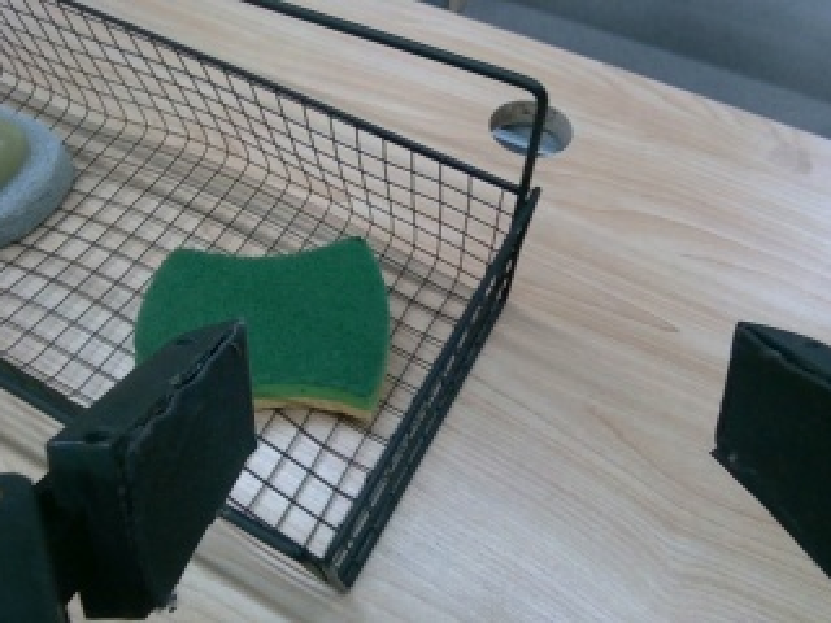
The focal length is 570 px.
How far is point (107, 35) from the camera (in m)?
0.37
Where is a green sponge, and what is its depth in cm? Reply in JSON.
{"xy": [307, 297], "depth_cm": 23.0}
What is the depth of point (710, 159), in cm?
32.8
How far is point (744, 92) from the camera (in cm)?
133.0
